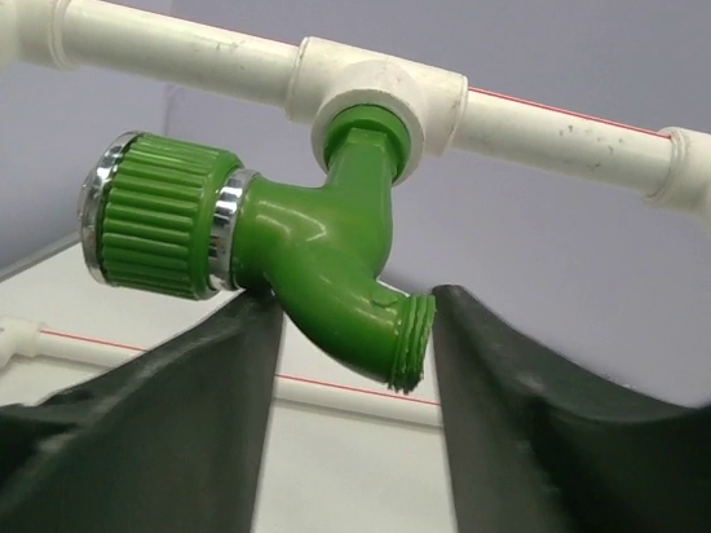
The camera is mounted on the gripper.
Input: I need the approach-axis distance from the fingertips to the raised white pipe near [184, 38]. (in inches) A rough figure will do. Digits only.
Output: 4
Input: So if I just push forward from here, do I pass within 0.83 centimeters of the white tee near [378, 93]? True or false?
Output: False.
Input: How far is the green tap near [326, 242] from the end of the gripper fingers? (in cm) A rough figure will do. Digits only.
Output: 3
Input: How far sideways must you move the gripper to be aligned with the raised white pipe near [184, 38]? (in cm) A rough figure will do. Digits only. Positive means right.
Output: -6
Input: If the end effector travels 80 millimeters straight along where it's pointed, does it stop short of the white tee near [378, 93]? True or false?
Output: False.
